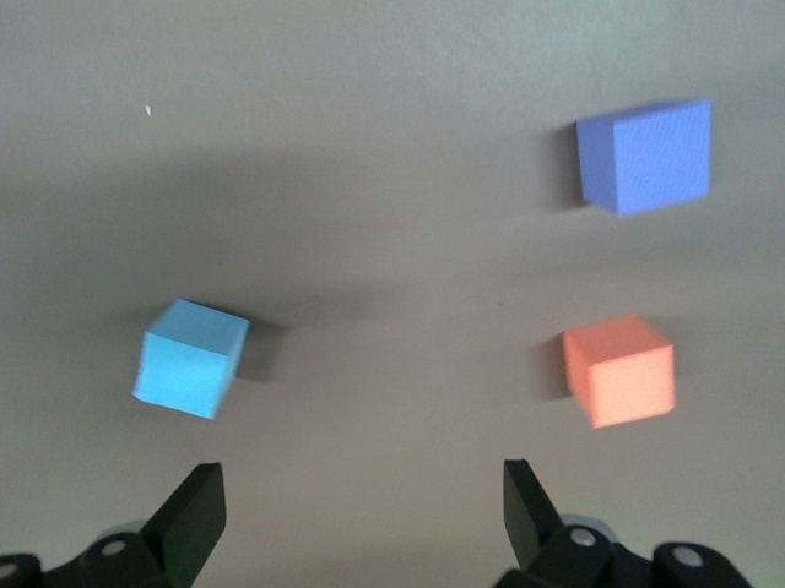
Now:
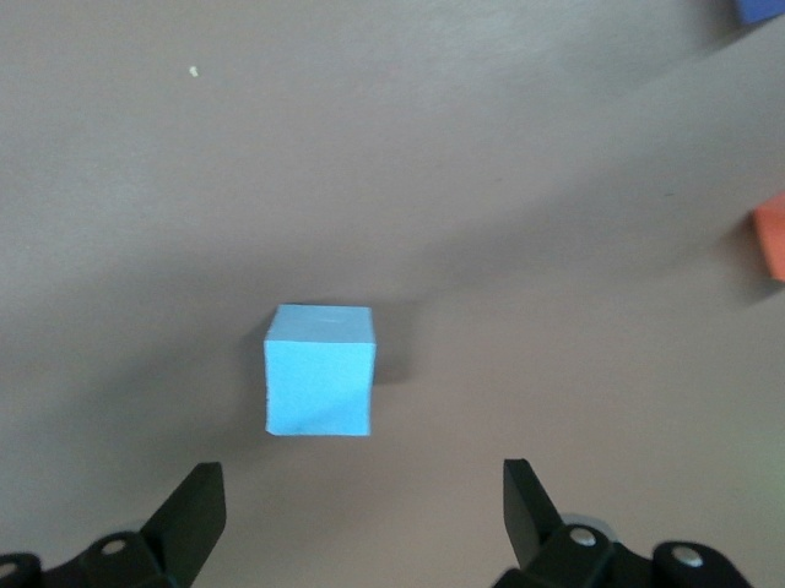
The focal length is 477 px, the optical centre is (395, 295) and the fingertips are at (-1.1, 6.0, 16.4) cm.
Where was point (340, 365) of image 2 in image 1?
[199, 363]
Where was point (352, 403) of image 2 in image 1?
[202, 392]
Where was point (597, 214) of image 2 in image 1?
[441, 302]
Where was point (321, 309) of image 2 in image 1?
[208, 312]
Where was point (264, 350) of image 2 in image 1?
[143, 338]
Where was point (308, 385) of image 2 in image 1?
[172, 371]
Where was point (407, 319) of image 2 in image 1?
[276, 337]
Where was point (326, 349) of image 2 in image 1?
[190, 350]
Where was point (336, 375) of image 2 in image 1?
[194, 370]
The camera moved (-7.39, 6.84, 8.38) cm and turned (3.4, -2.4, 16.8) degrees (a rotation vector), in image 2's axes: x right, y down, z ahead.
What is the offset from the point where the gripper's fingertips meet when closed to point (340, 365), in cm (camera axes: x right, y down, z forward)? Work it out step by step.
Same point in image 1: (199, 363)
Lens distortion: small
Corrected for the turn = (199, 363) rotated by (-3.4, 2.4, -16.8) degrees = (251, 442)
Disparity in x = 251 − 340 = -89 px
Pixels from centre = 251 − 395 = -144 px
Depth = (focal length × move right − pixels from centre × move ahead) ÷ disparity = (477 × (-7.39) − (-144) × 8.38) ÷ (-89) = (-3525.03 − (-1206.72)) ÷ (-89) = -2318.31 ÷ (-89) = 26.0 cm
Right of the camera = (x − centre x) × depth ÷ focal length = (340 − 395) × 26.0 ÷ 477 = -3.0 cm
Down from the camera = (y − centre y) × depth ÷ focal length = (365 − 295) × 26.0 ÷ 477 = 3.8 cm
From the fingertips = (right, down, depth) − fingertips = (-3.0, 3.8, 26.0) − (-1.1, 6.0, 16.4) = (-1.9, -2.2, 9.6) cm
Would the fingertips close on that exact spot? no
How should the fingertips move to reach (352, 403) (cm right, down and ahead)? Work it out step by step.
Same point in image 1: (202, 392)
Lens distortion: small
Corrected for the turn = (202, 392) rotated by (-3.4, 2.4, -16.8) degrees = (262, 469)
Disparity in x = 262 − 352 = -90 px
Pixels from centre = 262 − 395 = -133 px
Depth = (focal length × move right − pixels from centre × move ahead) ÷ disparity = (477 × (-7.39) − (-133) × 8.38) ÷ (-90) = (-3525.03 − (-1114.54)) ÷ (-90) = -2410.49 ÷ (-90) = 26.8 cm
Right of the camera = (x − centre x) × depth ÷ focal length = (352 − 395) × 26.8 ÷ 477 = -2.4 cm
Down from the camera = (y − centre y) × depth ÷ focal length = (403 − 295) × 26.8 ÷ 477 = 6.1 cm
From the fingertips = (right, down, depth) − fingertips = (-2.4, 6.1, 26.8) − (-1.1, 6.0, 16.4) = (-1.3, 0.1, 10.4) cm
Would the fingertips close on that exact spot? no
